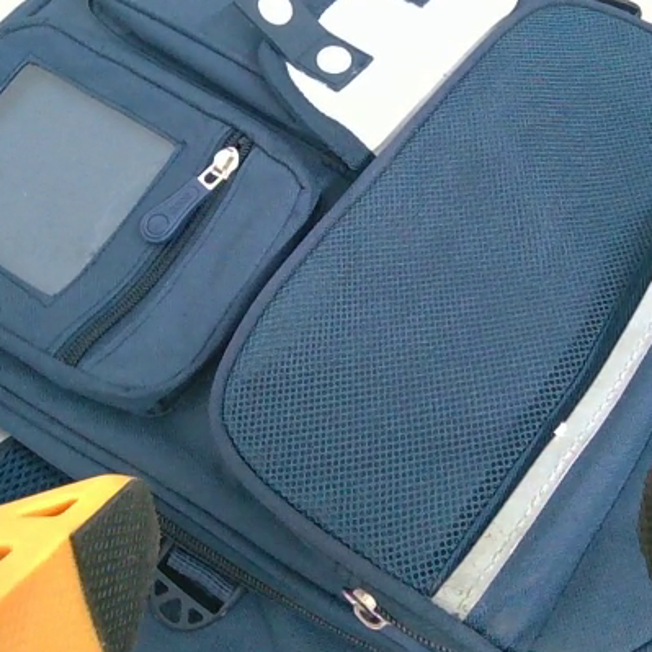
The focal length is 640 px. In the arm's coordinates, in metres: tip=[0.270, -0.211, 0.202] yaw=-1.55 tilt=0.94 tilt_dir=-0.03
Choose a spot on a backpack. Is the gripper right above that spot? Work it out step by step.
Backpack: at (329, 223)
Going straight down, the gripper lands at: (375, 552)
Offset right in the picture ≈ -0.018 m
Offset up in the picture ≈ 0.103 m
Picture right, in the arm's axes = (cos(yaw), sin(yaw)) = (cos(-1.55), sin(-1.55)) = (0.021, -1.000)
Picture up, in the arm's axes = (-sin(yaw), cos(yaw)) = (1.000, 0.021)
Move = offset right × picture right + offset up × picture up = -0.018 × (0.021, -1.000) + 0.103 × (1.000, 0.021) = (0.103, 0.020) m
Goal = tip + move = (0.270, -0.211) + (0.103, 0.020) = (0.373, -0.191) m
Distance to move = √(0.103² + 0.020²) = 0.105 m
Lined up (within 0.02 m)? 0.105 ≥ 0.02, so no
